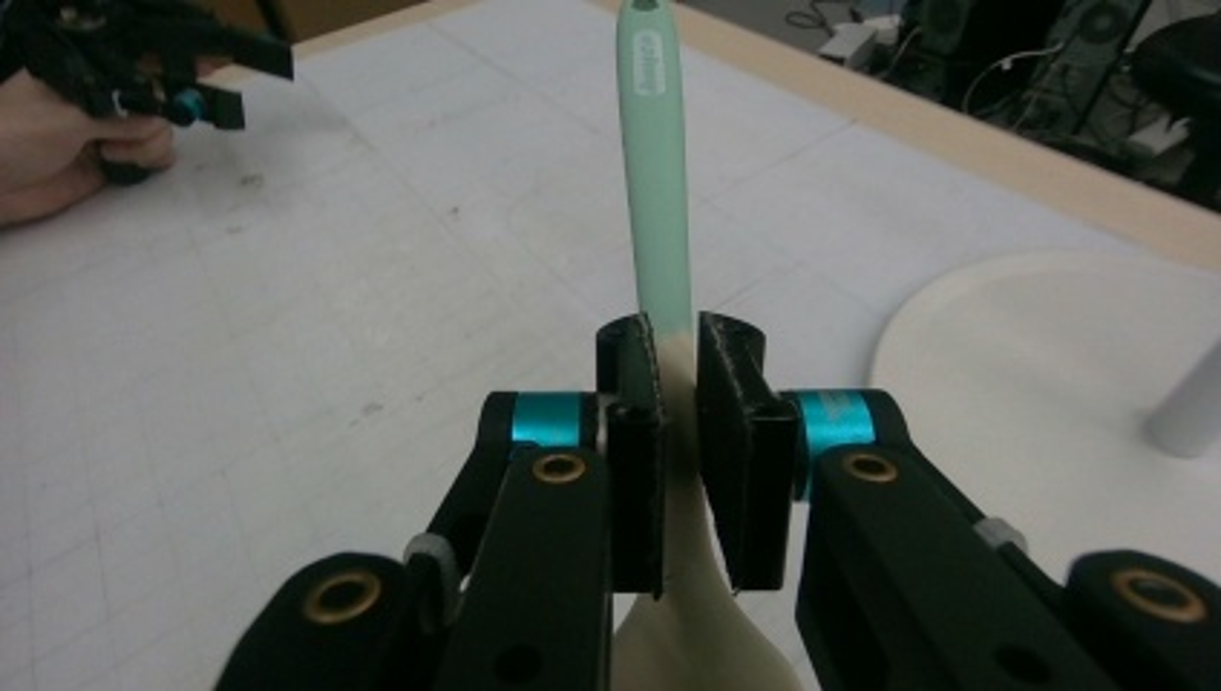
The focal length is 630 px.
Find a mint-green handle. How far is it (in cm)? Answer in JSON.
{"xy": [649, 76], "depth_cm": 11.1}
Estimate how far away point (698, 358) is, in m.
0.112
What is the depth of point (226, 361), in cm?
30.5
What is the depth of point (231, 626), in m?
0.217
